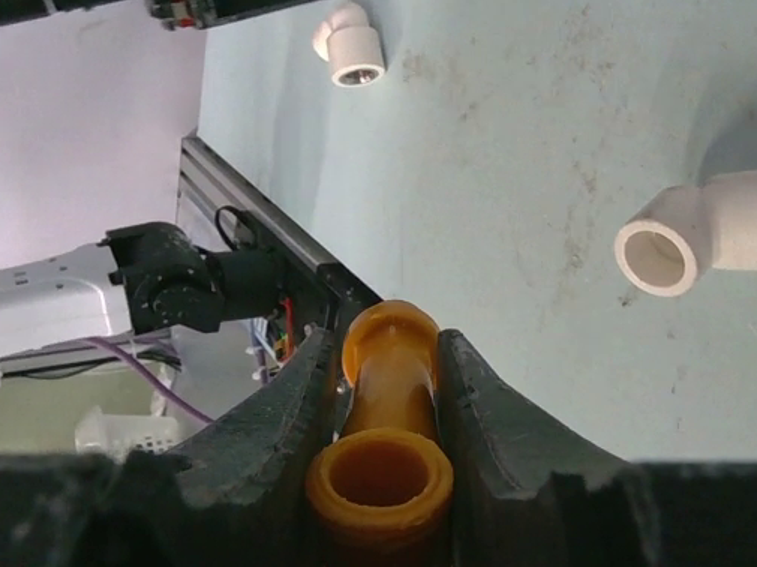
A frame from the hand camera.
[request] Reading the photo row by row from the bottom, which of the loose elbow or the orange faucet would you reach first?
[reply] the orange faucet
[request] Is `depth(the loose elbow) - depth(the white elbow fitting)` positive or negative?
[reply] positive
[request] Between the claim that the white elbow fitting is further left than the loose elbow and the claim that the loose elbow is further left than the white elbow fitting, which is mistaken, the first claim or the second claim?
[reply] the first claim
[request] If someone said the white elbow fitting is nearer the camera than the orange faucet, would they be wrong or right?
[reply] wrong
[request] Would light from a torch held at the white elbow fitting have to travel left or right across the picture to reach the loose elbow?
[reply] left
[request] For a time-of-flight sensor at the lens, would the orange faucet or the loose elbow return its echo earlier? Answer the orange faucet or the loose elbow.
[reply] the orange faucet
